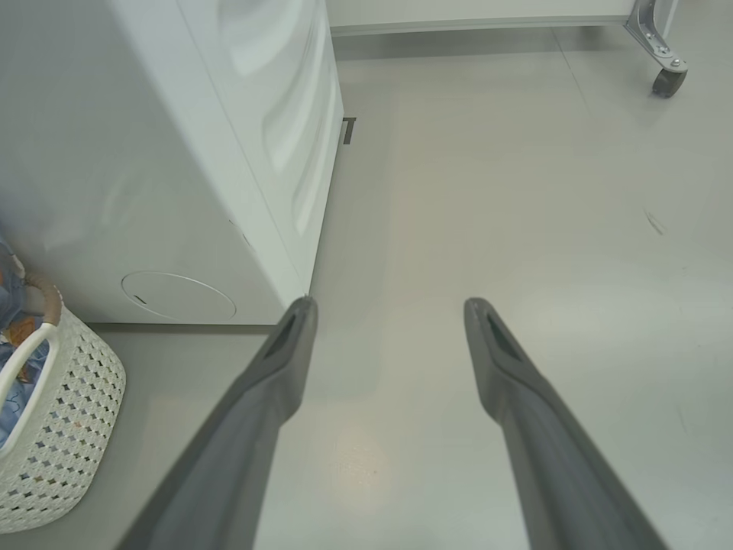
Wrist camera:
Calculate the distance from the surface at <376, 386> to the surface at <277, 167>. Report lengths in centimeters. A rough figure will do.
Approximately 25 cm.
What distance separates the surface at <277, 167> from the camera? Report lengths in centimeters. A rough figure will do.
It's about 38 cm away.
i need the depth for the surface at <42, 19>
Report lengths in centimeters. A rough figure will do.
Close to 18 cm.
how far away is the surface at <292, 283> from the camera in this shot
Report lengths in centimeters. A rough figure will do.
41 cm from the camera.
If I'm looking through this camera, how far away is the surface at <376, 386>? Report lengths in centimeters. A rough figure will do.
About 41 cm.
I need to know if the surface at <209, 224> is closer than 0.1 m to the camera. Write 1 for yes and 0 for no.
0
